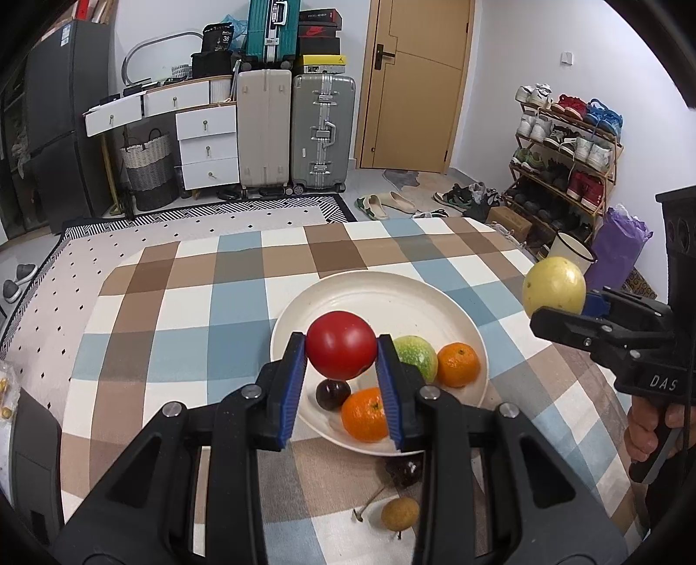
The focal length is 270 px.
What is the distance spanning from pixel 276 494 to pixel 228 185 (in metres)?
1.80

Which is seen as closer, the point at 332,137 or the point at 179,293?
the point at 179,293

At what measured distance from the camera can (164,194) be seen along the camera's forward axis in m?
1.47

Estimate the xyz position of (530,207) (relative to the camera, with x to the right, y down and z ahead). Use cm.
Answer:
(118.1, -40.4, 132.4)

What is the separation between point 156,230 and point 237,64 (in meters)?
1.10

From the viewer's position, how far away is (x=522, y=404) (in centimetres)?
20.5

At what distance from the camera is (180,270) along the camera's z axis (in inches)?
12.62

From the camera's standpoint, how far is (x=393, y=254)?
386mm

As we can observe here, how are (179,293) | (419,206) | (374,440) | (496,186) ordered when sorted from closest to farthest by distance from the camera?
1. (374,440)
2. (179,293)
3. (419,206)
4. (496,186)

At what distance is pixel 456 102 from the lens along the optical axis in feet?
7.29

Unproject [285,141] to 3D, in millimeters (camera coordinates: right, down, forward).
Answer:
(-343, -815, 1495)

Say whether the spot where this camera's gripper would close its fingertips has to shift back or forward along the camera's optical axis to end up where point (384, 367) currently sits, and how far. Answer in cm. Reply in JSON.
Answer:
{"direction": "back", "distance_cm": 2.5}

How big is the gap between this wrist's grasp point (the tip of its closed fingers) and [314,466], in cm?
11.9

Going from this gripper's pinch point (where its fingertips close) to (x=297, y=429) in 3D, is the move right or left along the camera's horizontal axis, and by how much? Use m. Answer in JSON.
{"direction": "left", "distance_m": 0.034}

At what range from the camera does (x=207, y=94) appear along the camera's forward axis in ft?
3.84

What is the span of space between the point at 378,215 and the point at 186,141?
4.180 feet

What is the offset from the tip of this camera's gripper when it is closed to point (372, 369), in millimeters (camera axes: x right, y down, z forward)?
(29, 54, 105)

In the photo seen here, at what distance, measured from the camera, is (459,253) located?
0.41m

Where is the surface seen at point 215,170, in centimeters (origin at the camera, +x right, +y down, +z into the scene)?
(-79.5, -65.2, 148.6)

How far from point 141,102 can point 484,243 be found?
1837 millimetres

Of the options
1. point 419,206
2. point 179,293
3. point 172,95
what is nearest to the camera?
point 179,293

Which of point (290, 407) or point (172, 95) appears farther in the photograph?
point (172, 95)

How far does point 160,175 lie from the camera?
1379mm

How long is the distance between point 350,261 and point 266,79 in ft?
4.77

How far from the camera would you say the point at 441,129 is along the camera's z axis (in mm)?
2398

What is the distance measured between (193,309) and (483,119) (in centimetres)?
289.9

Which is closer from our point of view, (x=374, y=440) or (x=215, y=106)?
(x=374, y=440)
